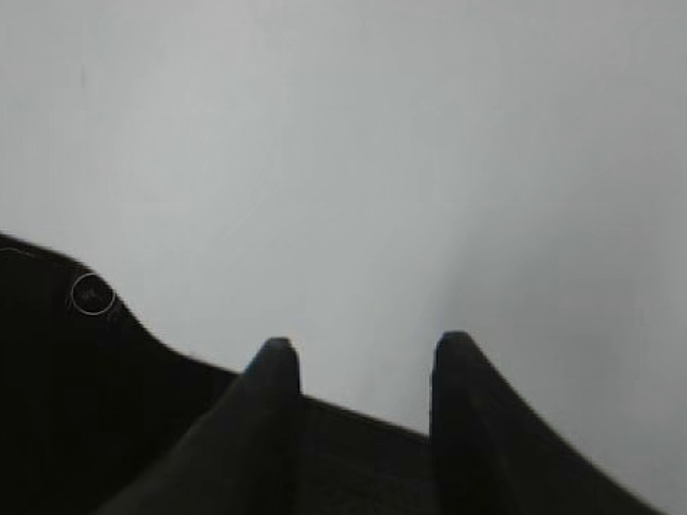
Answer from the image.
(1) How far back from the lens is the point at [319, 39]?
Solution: 0.277 meters.
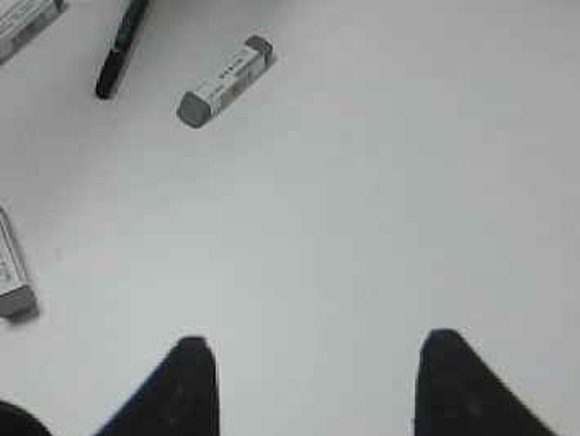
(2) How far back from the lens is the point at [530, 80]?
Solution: 0.432 meters.
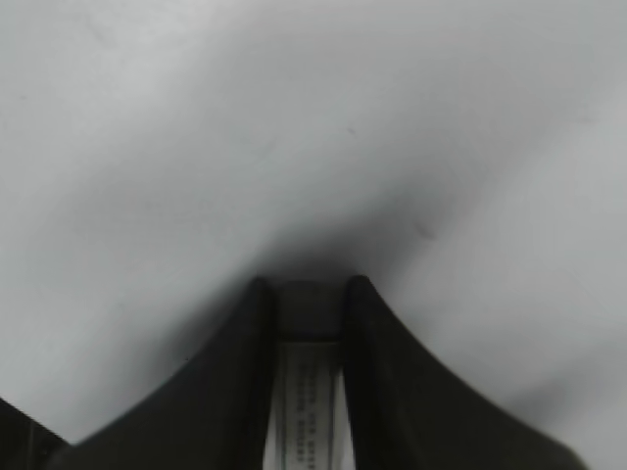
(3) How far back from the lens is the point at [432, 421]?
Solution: 0.064 meters.
